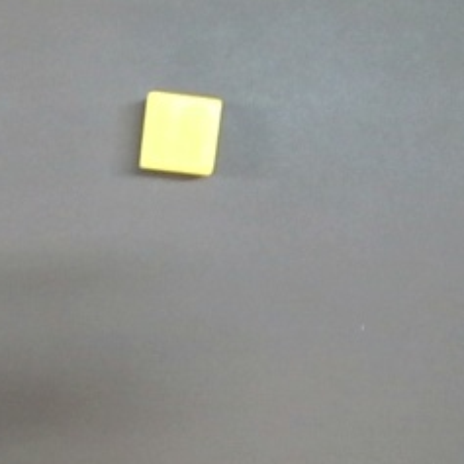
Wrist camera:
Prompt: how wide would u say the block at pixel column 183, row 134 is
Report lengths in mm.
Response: 55

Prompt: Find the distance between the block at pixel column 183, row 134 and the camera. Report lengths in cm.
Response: 51.9

